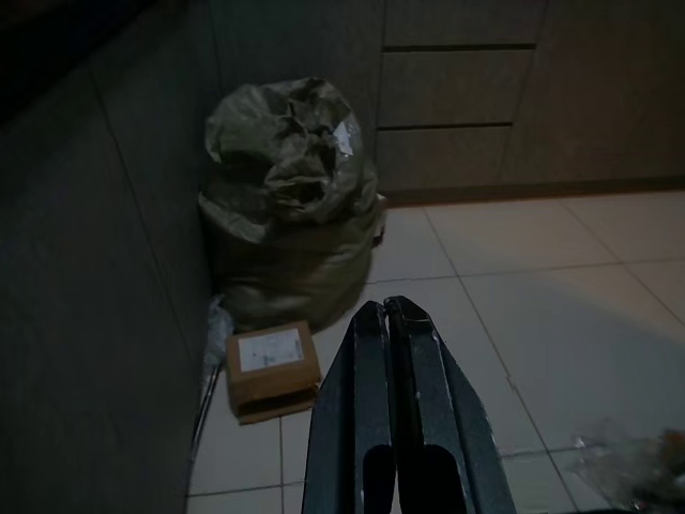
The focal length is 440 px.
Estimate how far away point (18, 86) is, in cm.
36.5
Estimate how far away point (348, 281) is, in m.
1.140
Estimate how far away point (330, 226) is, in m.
1.042
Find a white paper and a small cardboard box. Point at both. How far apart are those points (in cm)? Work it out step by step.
White paper: at (276, 348), depth: about 100.1 cm
Small cardboard box: at (274, 374), depth: about 95.5 cm
Offset in the image plane: about 4.7 cm
Depth offset = 100.1 - 95.5 = 4.6 cm
Total distance = sqrt(offset in the image plane^2 + depth offset^2) = sqrt(4.7^2 + 4.6^2) = 6.6 cm
